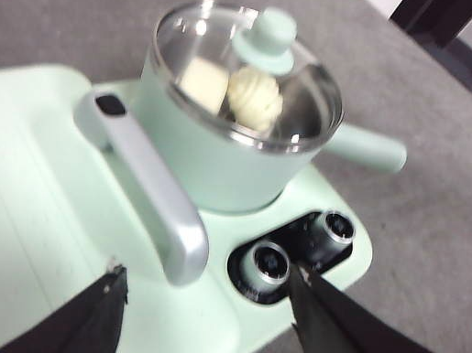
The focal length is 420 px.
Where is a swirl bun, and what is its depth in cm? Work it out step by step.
Location: (257, 97)
Opposite edges: (227, 85), (280, 112)
Span in the image = √((280 - 227)² + (112 - 85)²) = 59 px
Actual span ≈ 4.9 cm
Depth = focal length × actual span / span in the image = 420 × 4.9 / 59 = 34.9 cm
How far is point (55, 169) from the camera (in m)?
0.269
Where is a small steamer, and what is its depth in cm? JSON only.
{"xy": [230, 133], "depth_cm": 26.5}
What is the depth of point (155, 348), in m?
0.227
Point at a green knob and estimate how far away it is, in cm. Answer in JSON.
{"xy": [267, 39], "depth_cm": 29.0}
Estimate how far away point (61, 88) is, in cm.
31.5
